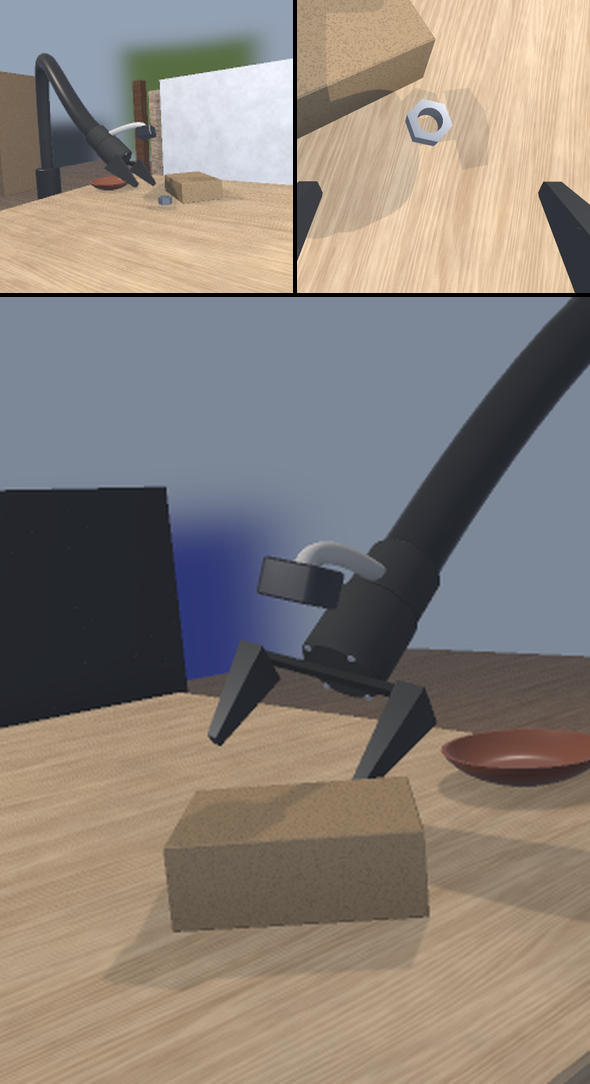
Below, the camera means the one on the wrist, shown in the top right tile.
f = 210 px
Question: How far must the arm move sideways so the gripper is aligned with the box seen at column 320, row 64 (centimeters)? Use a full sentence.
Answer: The lateral offset of the box seen at column 320, row 64 from the gripper fingertips is 5.0 cm to the left.

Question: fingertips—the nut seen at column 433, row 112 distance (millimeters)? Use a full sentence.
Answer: Right now, the nut seen at column 433, row 112 is 57 mm from the gripper tips.

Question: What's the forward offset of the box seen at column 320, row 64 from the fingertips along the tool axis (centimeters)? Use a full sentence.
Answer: Moving straight along its axis, the tool tip reaches the level of the box seen at column 320, row 64 after 3.0 cm.

